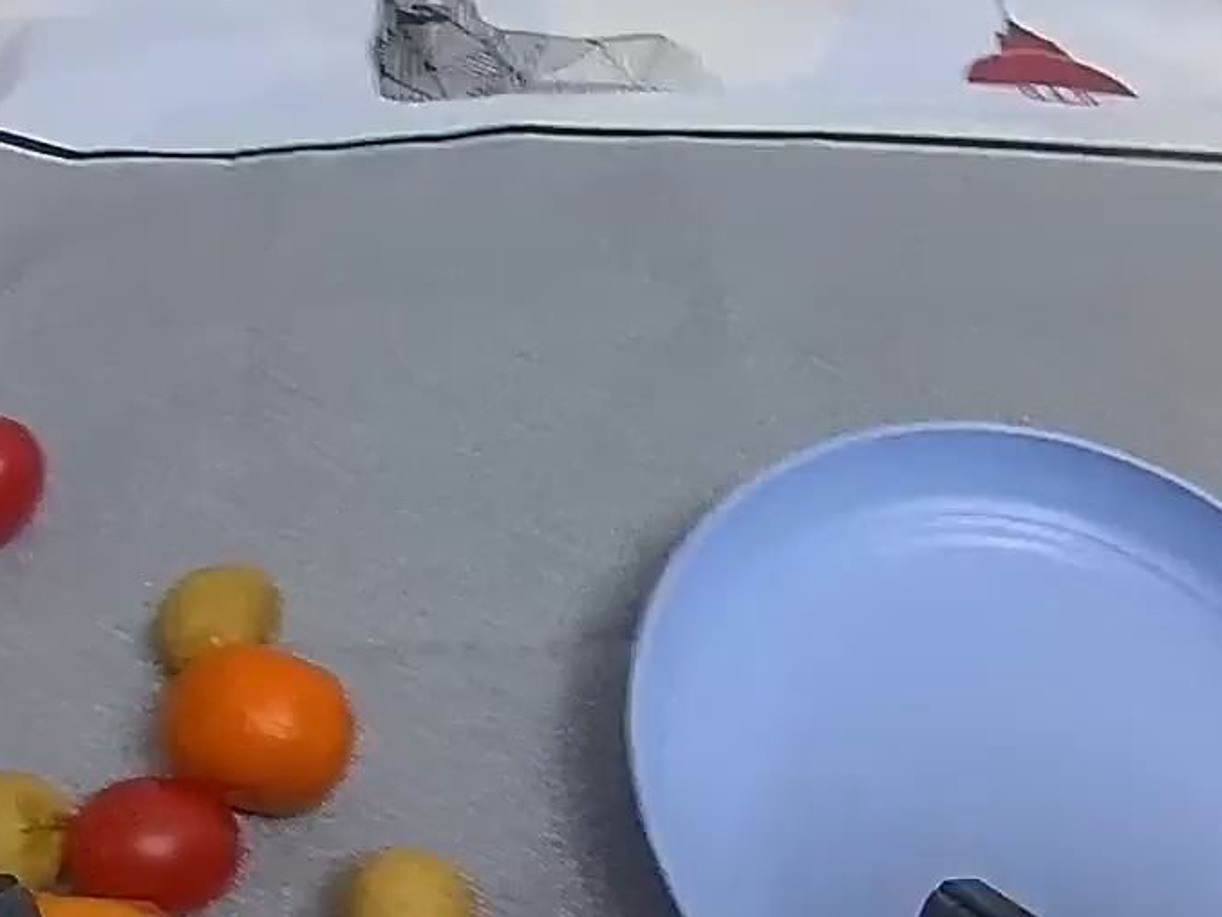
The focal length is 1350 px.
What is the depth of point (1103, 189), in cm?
45.7
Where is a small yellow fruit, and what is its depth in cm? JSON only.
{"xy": [409, 903], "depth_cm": 25.4}
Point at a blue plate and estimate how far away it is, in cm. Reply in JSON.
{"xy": [1011, 657], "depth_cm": 31.4}
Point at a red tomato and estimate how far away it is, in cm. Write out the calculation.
Position in the image: (147, 838)
Endpoints: (69, 822), (238, 861)
Size in the image = √((238 - 69)² + (861 - 822)²) = 173 px
Actual size ≈ 3.4 cm
Distance = focal length · actual size / size in the image = 1350 · 3.4 / 173 = 26.5 cm
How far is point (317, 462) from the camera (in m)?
0.349
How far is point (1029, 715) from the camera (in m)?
0.304
